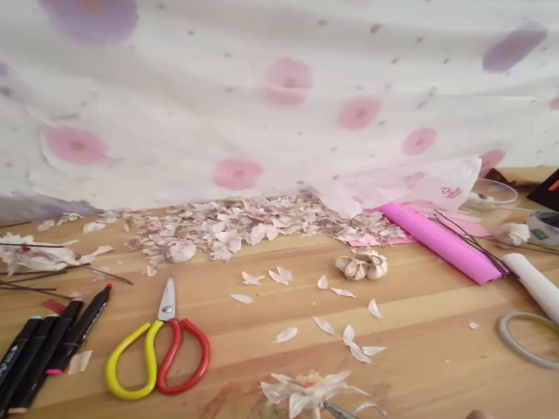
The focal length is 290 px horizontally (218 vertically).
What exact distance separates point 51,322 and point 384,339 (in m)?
0.402

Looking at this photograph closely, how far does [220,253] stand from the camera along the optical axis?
1.518 ft

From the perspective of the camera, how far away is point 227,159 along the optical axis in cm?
54.3

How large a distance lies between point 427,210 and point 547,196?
324 mm

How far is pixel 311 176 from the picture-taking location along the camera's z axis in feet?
2.082

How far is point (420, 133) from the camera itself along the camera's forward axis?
2.045 feet

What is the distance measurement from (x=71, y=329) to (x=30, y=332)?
0.136 feet

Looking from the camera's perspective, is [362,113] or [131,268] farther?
[362,113]

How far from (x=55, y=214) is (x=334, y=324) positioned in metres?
0.526

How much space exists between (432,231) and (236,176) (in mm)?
384

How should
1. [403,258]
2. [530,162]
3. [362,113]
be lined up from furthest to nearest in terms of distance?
1. [530,162]
2. [362,113]
3. [403,258]

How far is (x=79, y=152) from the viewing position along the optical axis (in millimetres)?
462

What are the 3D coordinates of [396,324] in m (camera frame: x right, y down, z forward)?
(0.153, 0.200, 0.360)

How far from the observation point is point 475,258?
460 mm

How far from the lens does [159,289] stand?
1.306ft

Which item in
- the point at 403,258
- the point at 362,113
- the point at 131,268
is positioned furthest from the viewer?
the point at 362,113

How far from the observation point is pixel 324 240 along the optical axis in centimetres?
50.6

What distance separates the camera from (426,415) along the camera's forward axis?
260mm

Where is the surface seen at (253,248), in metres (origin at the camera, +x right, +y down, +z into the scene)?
(-0.043, 0.087, 0.480)

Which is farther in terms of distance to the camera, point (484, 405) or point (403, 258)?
point (403, 258)

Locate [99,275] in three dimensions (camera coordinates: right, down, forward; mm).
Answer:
(-258, 127, 407)

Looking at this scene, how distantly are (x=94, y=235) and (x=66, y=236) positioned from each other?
46mm

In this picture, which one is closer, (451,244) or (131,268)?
(131,268)
